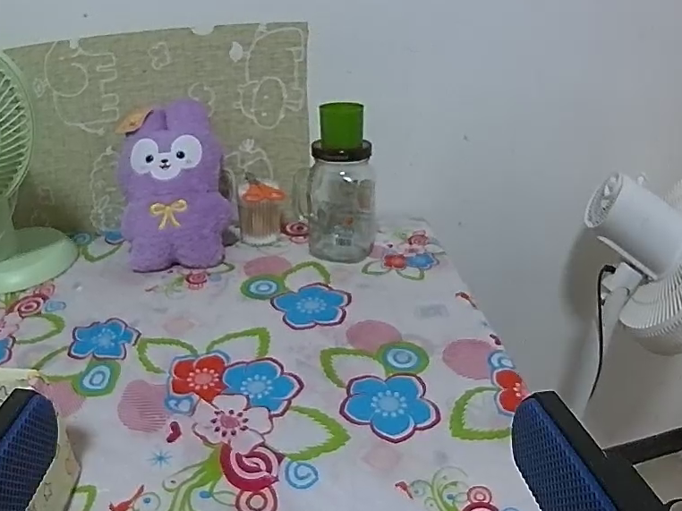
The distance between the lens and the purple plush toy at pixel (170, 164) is 670 millimetres.
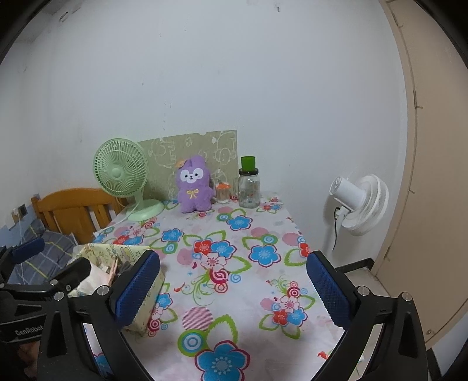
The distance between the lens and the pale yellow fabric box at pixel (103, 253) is 337 millimetres.
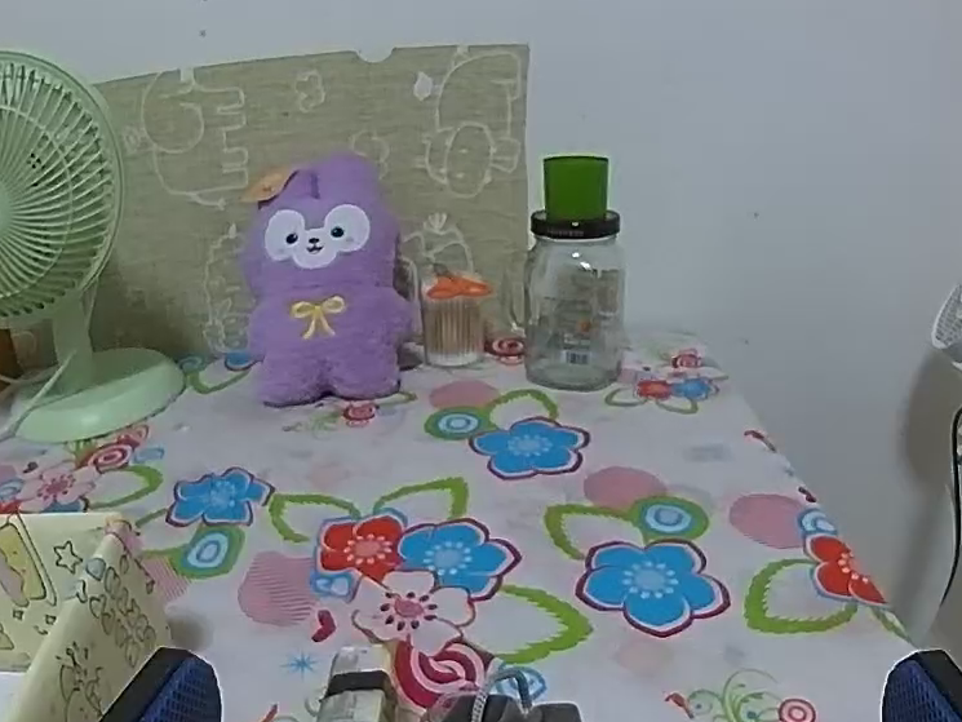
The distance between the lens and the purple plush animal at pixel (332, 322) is 622 millimetres.
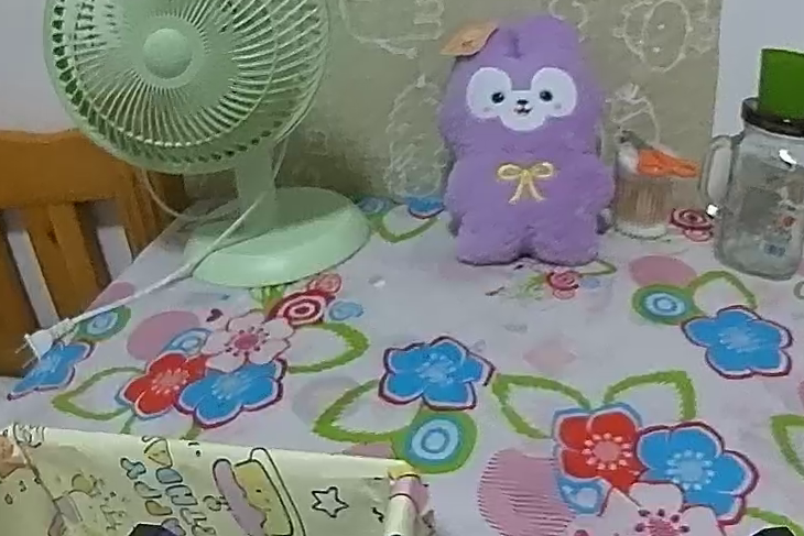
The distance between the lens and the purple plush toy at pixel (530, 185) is 530 millimetres.
